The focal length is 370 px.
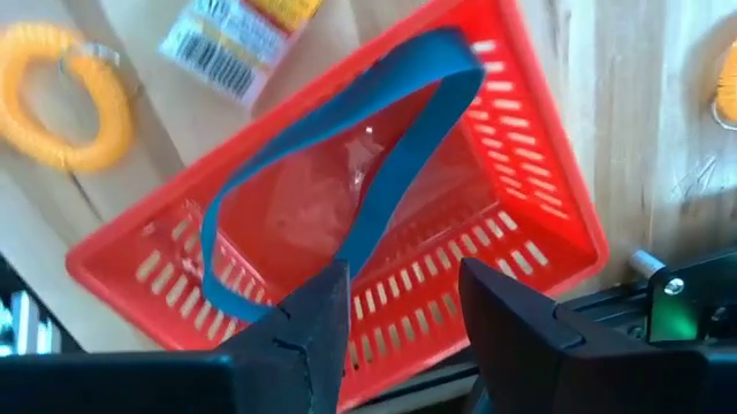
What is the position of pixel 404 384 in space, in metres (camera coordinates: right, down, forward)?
(0.017, 0.104, 0.217)

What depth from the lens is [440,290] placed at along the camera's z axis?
6.61 inches

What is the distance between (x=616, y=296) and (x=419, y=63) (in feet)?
0.623

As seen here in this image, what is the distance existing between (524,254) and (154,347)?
194 millimetres

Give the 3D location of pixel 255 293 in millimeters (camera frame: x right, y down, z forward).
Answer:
(-59, 43, 184)

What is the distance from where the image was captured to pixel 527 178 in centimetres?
14.7

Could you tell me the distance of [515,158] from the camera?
147mm

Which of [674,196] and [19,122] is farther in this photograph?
[674,196]

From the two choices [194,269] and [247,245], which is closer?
[194,269]

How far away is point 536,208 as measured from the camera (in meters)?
0.157

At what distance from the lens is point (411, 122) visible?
162 millimetres

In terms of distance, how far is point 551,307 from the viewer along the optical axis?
7.3 centimetres

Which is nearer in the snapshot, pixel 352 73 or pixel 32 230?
pixel 352 73

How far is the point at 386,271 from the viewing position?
191mm

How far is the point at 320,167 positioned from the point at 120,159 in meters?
0.083

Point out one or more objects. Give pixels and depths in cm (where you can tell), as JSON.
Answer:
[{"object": "yellow coiled ring", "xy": [69, 98]}, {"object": "yellow barcoded packet", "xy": [236, 41], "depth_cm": 12.8}, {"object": "red mesh plastic basket", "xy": [506, 173]}]

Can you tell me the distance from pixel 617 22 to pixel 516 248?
0.106 metres

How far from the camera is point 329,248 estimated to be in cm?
18.5
